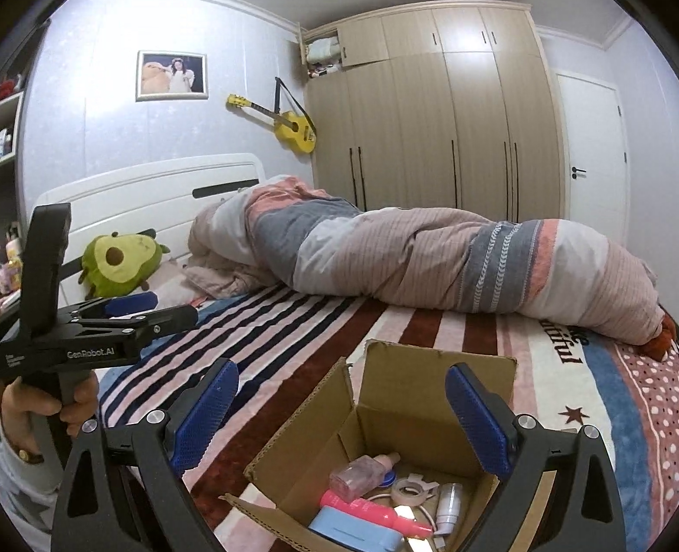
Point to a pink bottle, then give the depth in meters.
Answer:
[361,471], 0.220 meters

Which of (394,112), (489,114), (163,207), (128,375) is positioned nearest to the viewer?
(128,375)

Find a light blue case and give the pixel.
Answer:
(356, 533)

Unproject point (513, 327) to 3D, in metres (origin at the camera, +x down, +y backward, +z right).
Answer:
(0.110, -0.500, 0.391)

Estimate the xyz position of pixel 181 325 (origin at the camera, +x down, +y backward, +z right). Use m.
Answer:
(0.035, -0.165, -0.113)

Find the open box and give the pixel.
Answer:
[296,448]

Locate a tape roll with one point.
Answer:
(409, 487)

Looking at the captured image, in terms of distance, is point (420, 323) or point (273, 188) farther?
point (273, 188)

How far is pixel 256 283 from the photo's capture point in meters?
0.902

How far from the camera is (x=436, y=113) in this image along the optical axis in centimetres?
166.9

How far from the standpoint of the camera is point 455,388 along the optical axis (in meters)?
0.102

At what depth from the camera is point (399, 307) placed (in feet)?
2.235

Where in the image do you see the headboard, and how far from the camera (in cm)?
(149, 189), 98.7 cm

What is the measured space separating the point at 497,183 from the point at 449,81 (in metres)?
0.874

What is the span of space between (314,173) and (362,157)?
502mm

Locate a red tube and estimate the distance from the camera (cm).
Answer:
(370, 511), 18.0 cm

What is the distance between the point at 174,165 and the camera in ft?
3.610

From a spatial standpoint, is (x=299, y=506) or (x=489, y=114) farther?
(x=489, y=114)

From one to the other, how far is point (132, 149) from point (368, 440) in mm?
1540

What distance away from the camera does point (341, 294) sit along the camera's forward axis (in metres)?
0.741

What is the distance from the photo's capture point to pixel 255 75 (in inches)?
61.24

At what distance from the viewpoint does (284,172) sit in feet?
6.693

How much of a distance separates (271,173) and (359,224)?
1.477 metres
